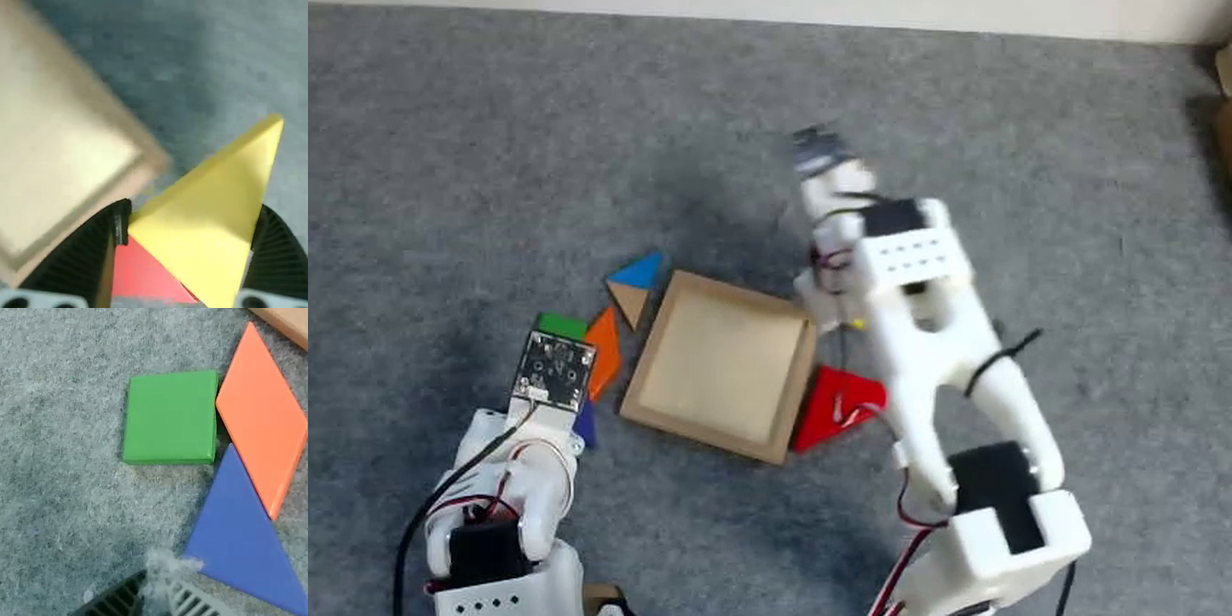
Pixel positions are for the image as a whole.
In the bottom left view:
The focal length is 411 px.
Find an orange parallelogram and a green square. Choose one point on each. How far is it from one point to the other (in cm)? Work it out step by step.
Orange parallelogram: at (264, 432), depth ≈ 14.3 cm
Green square: at (170, 418), depth ≈ 15.6 cm
Gap across the image ≈ 3.3 cm
Depth gap = 15.6 − 14.3 = 1.3 cm
Total distance = √(gap across the image² + depth gap²) = √(3.3² + 1.3²) = 3.5 cm
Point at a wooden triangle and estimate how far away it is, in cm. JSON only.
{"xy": [287, 316], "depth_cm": 14.8}
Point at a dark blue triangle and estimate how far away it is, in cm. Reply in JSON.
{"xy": [243, 541], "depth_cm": 13.8}
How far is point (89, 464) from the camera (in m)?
0.176
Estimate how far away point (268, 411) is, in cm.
14.4
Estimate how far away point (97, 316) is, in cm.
19.0
